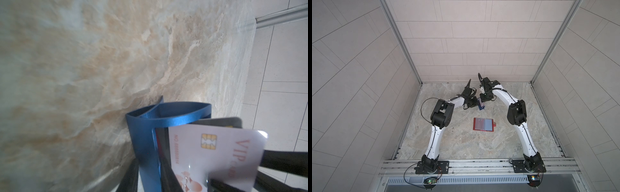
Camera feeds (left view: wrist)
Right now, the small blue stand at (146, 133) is 3.7cm from the gripper tips.
